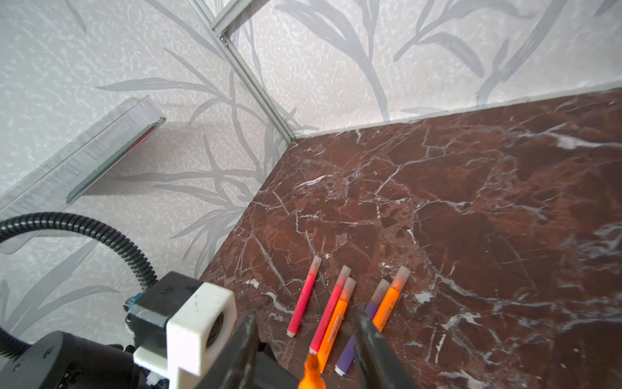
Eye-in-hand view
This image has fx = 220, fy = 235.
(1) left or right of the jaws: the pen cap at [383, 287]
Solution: right
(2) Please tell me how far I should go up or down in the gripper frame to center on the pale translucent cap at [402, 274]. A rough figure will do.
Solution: down: 15 cm
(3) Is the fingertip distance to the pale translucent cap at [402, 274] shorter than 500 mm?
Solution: yes
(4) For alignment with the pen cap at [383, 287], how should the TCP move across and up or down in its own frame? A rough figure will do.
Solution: right: 12 cm / down: 17 cm
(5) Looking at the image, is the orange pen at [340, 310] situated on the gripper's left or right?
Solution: right
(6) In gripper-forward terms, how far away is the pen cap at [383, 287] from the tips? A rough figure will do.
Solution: 17 cm
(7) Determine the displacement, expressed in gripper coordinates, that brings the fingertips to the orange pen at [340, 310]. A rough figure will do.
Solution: right: 6 cm / down: 21 cm / forward: 16 cm
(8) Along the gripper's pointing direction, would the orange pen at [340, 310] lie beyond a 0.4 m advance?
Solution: no
